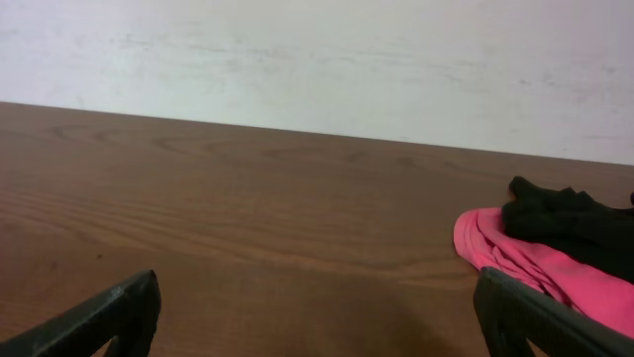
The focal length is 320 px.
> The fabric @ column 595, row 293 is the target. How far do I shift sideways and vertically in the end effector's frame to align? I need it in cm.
24.3 cm right; 13.5 cm down.
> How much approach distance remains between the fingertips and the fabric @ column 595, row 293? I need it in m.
0.139 m.
